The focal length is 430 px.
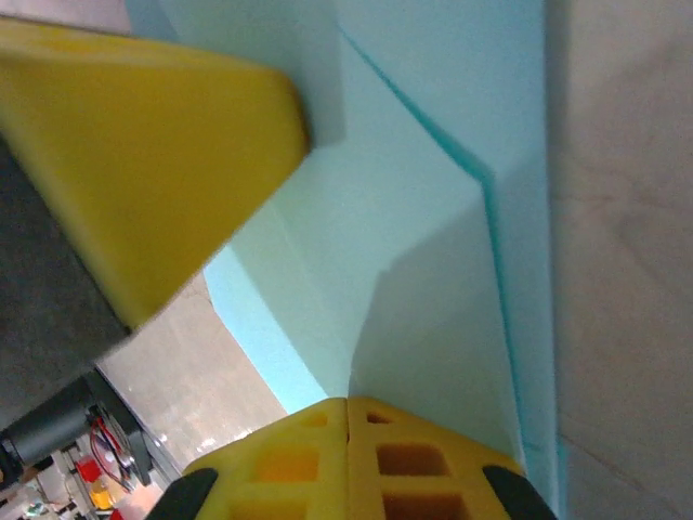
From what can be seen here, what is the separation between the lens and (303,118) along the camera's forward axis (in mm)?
71

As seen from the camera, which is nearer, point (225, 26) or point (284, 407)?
point (225, 26)

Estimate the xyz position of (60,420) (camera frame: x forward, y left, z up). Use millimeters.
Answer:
(333, 222, -126)

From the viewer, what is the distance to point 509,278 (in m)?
0.06

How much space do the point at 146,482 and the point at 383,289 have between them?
1.133 feet

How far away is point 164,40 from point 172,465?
25.7cm

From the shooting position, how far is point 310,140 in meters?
0.07

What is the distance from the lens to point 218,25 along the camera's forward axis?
0.08m

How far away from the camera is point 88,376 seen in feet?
1.09

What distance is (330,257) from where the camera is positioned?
0.08m

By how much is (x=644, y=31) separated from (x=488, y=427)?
56mm

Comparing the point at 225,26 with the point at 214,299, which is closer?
the point at 225,26

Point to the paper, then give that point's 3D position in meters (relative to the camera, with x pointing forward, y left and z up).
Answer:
(433, 248), at (0.062, -0.013, 0.002)

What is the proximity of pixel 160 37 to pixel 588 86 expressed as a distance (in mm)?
89

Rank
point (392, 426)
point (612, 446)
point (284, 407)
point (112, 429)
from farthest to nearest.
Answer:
point (112, 429)
point (284, 407)
point (392, 426)
point (612, 446)

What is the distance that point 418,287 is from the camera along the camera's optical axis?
0.220 feet

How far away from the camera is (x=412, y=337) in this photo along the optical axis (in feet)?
0.24

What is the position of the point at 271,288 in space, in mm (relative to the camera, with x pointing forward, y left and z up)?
(99, 16, -6)
